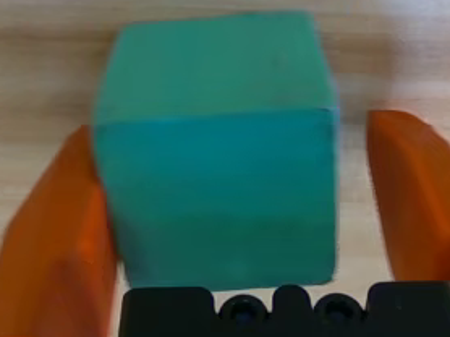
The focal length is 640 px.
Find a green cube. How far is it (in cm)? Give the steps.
Pixel: (216, 122)
Opposite edges: (97, 162), (337, 144)
Apparent size = √((337 - 97)² + (162 - 144)²) = 241 px
True size ≈ 4.0 cm
Depth = focal length · true size / apparent size = 640 · 4.0 / 241 = 10.6 cm
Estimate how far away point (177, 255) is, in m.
0.114
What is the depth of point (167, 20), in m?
0.138
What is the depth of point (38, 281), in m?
0.094
